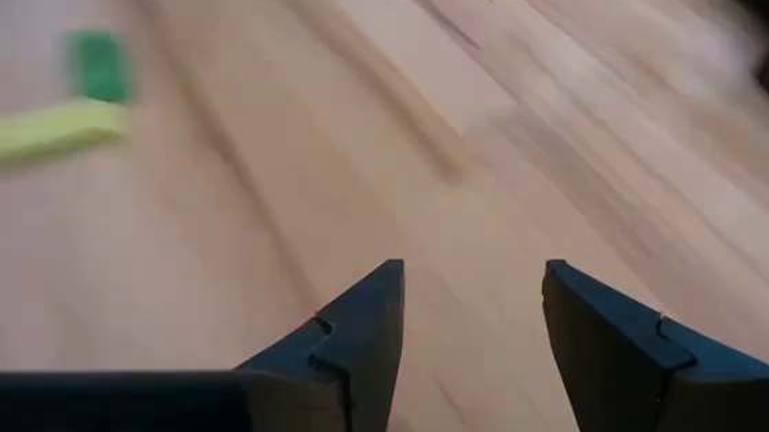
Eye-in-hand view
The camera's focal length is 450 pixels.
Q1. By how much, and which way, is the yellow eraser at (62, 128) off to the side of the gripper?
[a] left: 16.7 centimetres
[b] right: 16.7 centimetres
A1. [a] left: 16.7 centimetres

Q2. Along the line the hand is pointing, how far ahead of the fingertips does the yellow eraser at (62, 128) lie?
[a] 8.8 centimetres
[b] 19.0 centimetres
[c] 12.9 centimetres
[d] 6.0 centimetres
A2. [a] 8.8 centimetres

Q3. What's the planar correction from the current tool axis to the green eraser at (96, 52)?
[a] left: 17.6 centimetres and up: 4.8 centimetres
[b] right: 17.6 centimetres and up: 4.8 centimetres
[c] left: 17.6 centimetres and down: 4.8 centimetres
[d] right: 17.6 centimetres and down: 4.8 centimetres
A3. [a] left: 17.6 centimetres and up: 4.8 centimetres

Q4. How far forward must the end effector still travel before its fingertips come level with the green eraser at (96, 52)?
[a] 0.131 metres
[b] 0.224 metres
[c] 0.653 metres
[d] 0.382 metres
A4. [a] 0.131 metres

